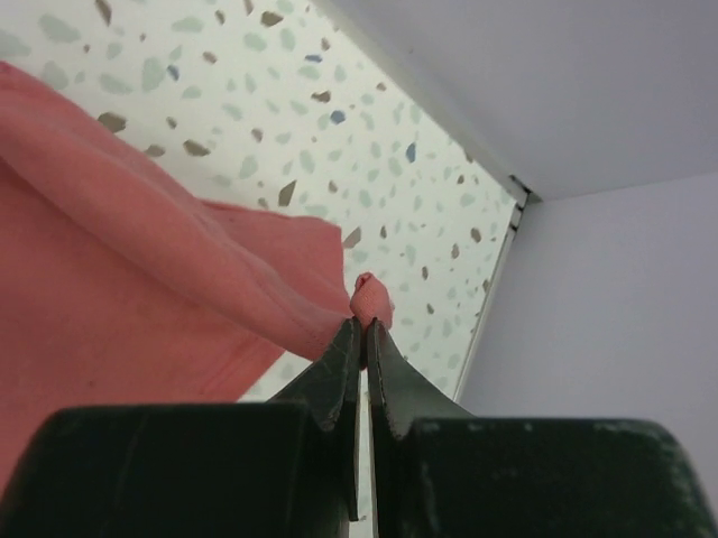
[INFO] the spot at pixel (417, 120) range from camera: 46 centimeters
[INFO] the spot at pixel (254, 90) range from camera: 36 centimeters
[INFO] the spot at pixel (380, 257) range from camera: 43 centimeters
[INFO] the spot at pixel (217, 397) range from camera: 33 centimeters
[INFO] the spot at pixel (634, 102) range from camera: 40 centimeters
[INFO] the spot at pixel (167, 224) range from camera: 28 centimeters
